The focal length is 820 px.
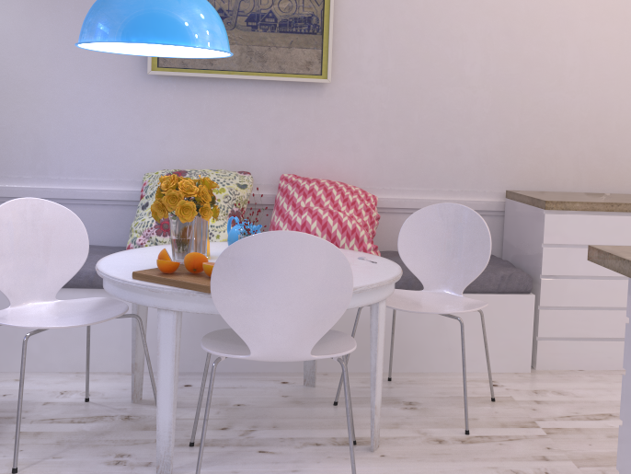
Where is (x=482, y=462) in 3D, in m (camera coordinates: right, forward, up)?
(0.59, 2.89, -0.79)

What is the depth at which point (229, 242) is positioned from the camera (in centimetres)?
325

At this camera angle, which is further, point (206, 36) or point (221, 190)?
point (221, 190)

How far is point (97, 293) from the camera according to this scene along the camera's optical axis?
149 inches

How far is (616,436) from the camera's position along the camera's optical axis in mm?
3159

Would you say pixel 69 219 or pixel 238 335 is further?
pixel 69 219

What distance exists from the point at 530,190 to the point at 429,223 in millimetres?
1186

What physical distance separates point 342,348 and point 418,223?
3.70 ft

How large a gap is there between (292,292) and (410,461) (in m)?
0.85

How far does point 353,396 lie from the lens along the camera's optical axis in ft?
11.7

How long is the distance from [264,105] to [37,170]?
125 cm

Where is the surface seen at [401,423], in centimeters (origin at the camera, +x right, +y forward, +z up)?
(34, 326, -74)

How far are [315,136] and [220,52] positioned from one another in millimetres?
1362

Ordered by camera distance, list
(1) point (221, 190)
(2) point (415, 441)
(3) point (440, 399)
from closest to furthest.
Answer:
(2) point (415, 441) < (3) point (440, 399) < (1) point (221, 190)

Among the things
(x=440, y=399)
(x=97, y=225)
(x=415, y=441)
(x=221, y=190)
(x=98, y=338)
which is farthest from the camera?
(x=97, y=225)

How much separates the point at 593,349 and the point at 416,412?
1181mm

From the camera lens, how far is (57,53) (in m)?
4.34

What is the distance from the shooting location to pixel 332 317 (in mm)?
2555

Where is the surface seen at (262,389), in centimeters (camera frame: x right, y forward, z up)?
(-23, 364, -67)

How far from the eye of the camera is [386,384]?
3749 millimetres

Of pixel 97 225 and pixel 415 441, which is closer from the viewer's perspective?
pixel 415 441

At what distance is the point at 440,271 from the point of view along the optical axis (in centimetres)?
362

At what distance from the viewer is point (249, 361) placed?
3.87 m
